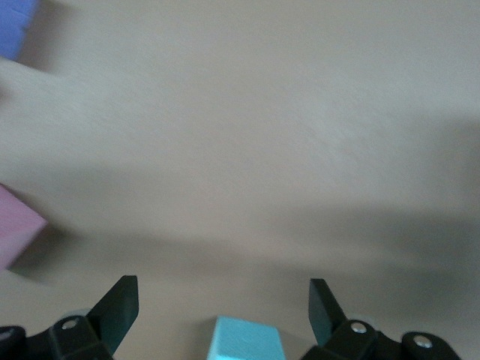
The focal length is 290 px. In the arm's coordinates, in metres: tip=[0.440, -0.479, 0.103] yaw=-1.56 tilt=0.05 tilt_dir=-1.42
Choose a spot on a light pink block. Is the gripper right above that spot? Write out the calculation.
Light pink block: at (20, 224)
Where the gripper would land: (226, 240)
Gap right in the image ≈ -0.170 m
Gap up in the image ≈ 0.025 m
Image right, in the arm's axes = (cos(yaw), sin(yaw)) = (cos(-1.56), sin(-1.56)) = (0.011, -1.000)
Image up, in the arm's axes = (-sin(yaw), cos(yaw)) = (1.000, 0.011)
Move = gap right × image right + gap up × image up = -0.170 × (0.011, -1.000) + 0.025 × (1.000, 0.011) = (0.023, 0.170) m
Target = tip + move = (0.440, -0.479) + (0.023, 0.170) = (0.463, -0.309) m
Distance to move = √(0.023² + 0.170²) = 0.172 m
Lined up (within 0.02 m)? 0.172 ≥ 0.02, so no
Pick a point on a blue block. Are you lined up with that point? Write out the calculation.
Blue block: at (238, 339)
Where the gripper would land: (226, 240)
Gap right in the image ≈ 0.009 m
Gap up in the image ≈ -0.074 m
Image right, in the arm's axes = (cos(yaw), sin(yaw)) = (cos(-1.56), sin(-1.56)) = (0.011, -1.000)
Image up, in the arm's axes = (-sin(yaw), cos(yaw)) = (1.000, 0.011)
Move = gap right × image right + gap up × image up = 0.009 × (0.011, -1.000) + (-0.074) × (1.000, 0.011) = (-0.074, -0.010) m
Target = tip + move = (0.440, -0.479) + (-0.074, -0.010) = (0.366, -0.489) m
Distance to move = √((-0.074)² + (-0.010)²) = 0.075 m
Lined up (within 0.02 m)? 0.075 ≥ 0.02, so no
